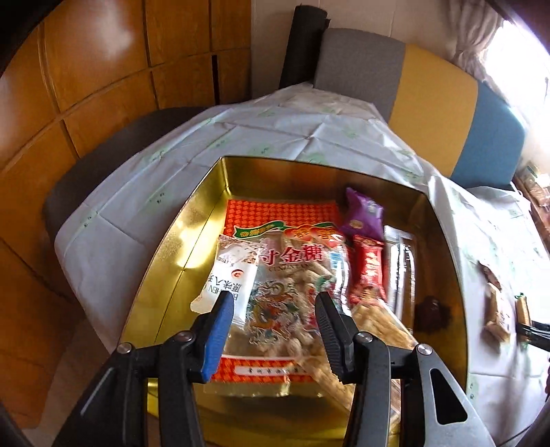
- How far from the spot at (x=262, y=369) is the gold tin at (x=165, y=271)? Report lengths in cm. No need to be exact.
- It comes to 12 cm.
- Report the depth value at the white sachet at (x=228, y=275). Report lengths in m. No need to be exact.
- Roughly 0.19 m.
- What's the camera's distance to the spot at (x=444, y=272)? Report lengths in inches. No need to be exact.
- Around 7 in.
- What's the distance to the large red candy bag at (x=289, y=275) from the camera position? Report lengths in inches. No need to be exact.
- Estimated at 8 in.
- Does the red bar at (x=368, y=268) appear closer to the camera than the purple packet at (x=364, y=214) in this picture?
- Yes.
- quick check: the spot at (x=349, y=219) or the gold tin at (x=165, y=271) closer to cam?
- The nearer one is the gold tin at (x=165, y=271).
